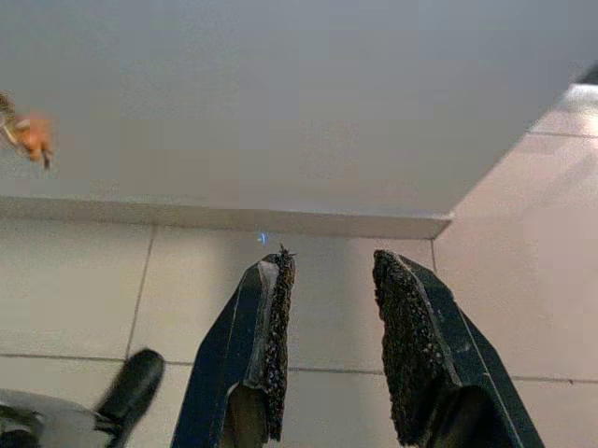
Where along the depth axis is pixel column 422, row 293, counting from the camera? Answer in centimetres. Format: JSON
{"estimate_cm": 8.2}
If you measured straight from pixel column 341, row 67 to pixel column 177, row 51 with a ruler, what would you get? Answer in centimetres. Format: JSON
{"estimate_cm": 16.8}
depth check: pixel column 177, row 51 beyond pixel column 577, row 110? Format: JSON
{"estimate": false}
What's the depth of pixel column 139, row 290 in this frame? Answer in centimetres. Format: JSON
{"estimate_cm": 72.6}
